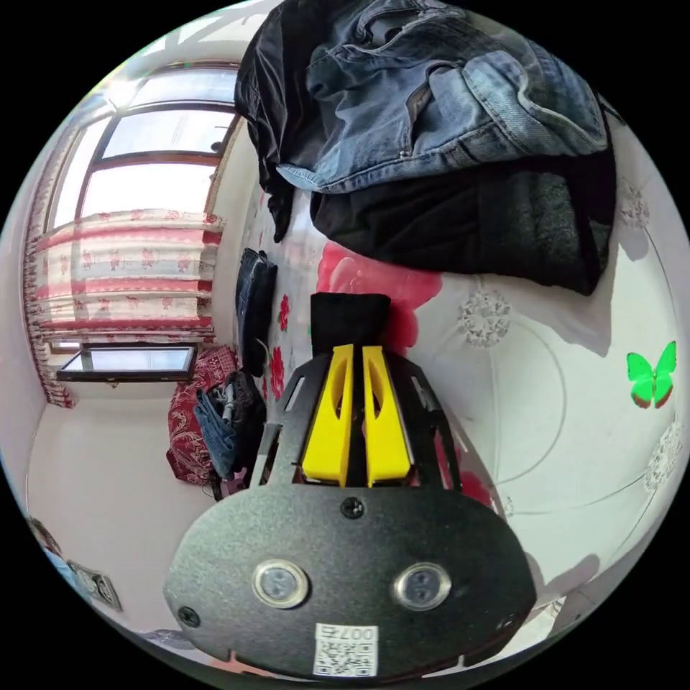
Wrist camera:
- closest to cam between the point at (x=407, y=211) and the point at (x=443, y=517)?
- the point at (x=443, y=517)
- Depth ordering question: the point at (x=318, y=438) in front of the point at (x=196, y=230) relative to the camera? Answer yes or no.
- yes
- How far is the point at (x=186, y=390) from me, looking through this camera?
- about 1.283m
- Pick the farther one: the point at (x=422, y=217) or the point at (x=360, y=254).
- the point at (x=360, y=254)
- How far apart are the point at (x=360, y=254) and the point at (x=422, y=217) in real space, point to point?
- about 0.102m
- Next, the distance between the point at (x=186, y=390) and the point at (x=407, y=211).
- about 1.800m
